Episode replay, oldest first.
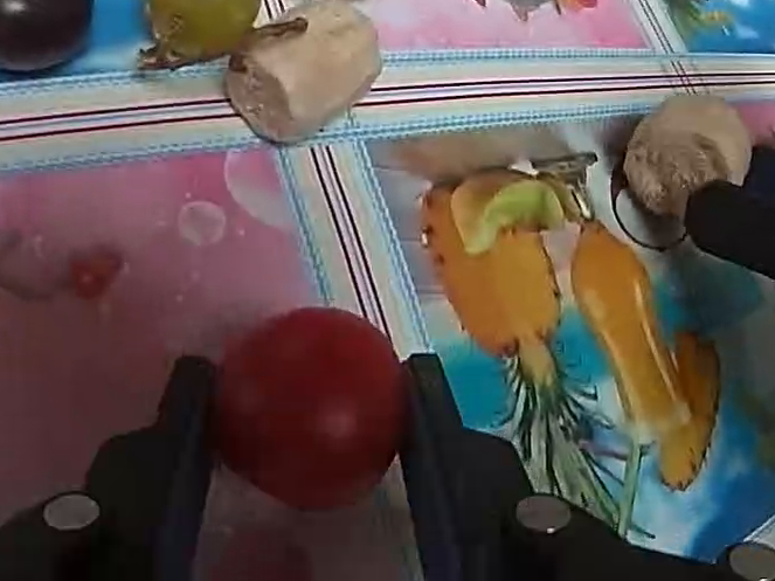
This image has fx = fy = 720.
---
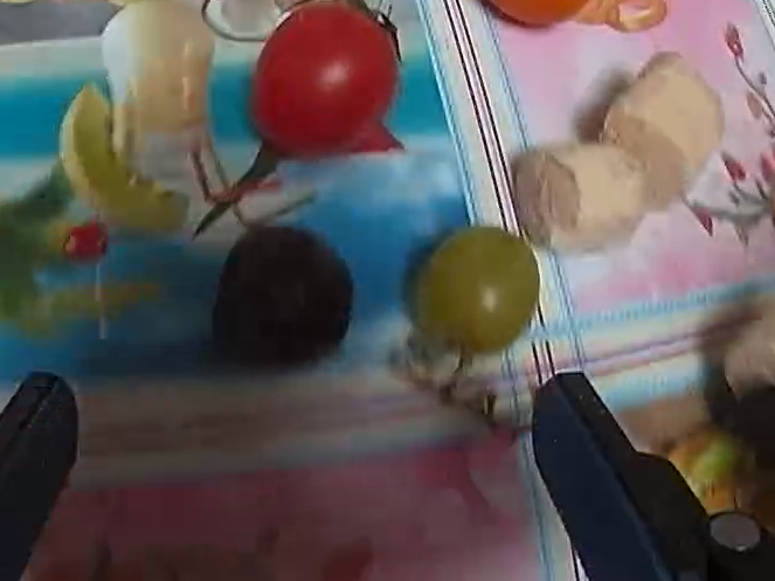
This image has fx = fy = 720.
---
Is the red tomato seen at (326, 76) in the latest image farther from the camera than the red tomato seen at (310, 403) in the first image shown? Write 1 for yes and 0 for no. 1
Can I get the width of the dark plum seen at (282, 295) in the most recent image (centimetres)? 2.6cm
